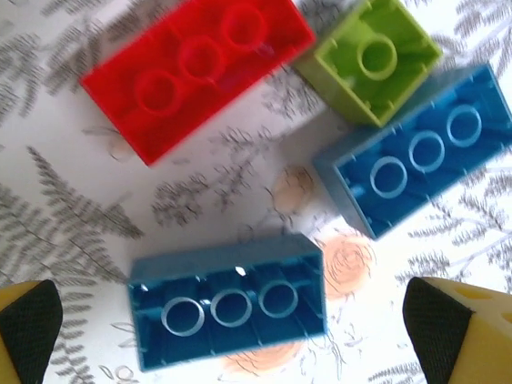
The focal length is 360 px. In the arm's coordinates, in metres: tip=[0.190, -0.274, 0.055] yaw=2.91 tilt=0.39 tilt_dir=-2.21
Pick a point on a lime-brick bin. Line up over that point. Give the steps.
Lime-brick bin: at (367, 65)
Going straight down, the gripper lands at: (217, 261)
Error right in the image ≈ 0.053 m
Error up in the image ≈ 0.064 m
Image right, in the arm's axes = (cos(yaw), sin(yaw)) = (cos(2.91), sin(2.91)) = (-0.973, 0.230)
Image up, in the arm's axes = (-sin(yaw), cos(yaw)) = (-0.230, -0.973)
Move = error right * image right + error up * image up = 0.053 * (-0.973, 0.230) + 0.064 * (-0.230, -0.973) = (-0.066, -0.050) m
New position = tip + move = (0.190, -0.274) + (-0.066, -0.050) = (0.124, -0.324) m
Distance to move = sqrt((-0.066)^2 + (-0.050)^2) = 0.083 m
Lined up before moving (within 0.02 m)? 0.083 >= 0.02, so no
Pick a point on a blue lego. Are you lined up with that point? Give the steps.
Blue lego: at (234, 298)
Going straight down, the gripper lands at: (217, 261)
Error right in the image ≈ 0.005 m
Error up in the image ≈ -0.013 m
Image right, in the arm's axes = (cos(yaw), sin(yaw)) = (cos(2.91), sin(2.91)) = (-0.973, 0.230)
Image up, in the arm's axes = (-sin(yaw), cos(yaw)) = (-0.230, -0.973)
Move = error right * image right + error up * image up = 0.005 * (-0.973, 0.230) + (-0.013) * (-0.230, -0.973) = (-0.002, 0.014) m
New position = tip + move = (0.190, -0.274) + (-0.002, 0.014) = (0.188, -0.260) m
Distance to move = sqrt((-0.002)^2 + 0.014^2) = 0.014 m
Lined up (within 0.02 m)? 0.014 < 0.02, so yes
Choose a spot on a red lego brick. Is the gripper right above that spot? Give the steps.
Red lego brick: at (167, 83)
Going straight down, the gripper lands at: (217, 261)
Error right in the image ≈ -0.015 m
Error up in the image ≈ 0.057 m
Image right, in the arm's axes = (cos(yaw), sin(yaw)) = (cos(2.91), sin(2.91)) = (-0.973, 0.230)
Image up, in the arm's axes = (-sin(yaw), cos(yaw)) = (-0.230, -0.973)
Move = error right * image right + error up * image up = -0.015 * (-0.973, 0.230) + 0.057 * (-0.230, -0.973) = (0.001, -0.059) m
New position = tip + move = (0.190, -0.274) + (0.001, -0.059) = (0.191, -0.333) m
Distance to move = sqrt(0.001^2 + (-0.059)^2) = 0.059 m
Lined up (within 0.02 m)? 0.059 >= 0.02, so no
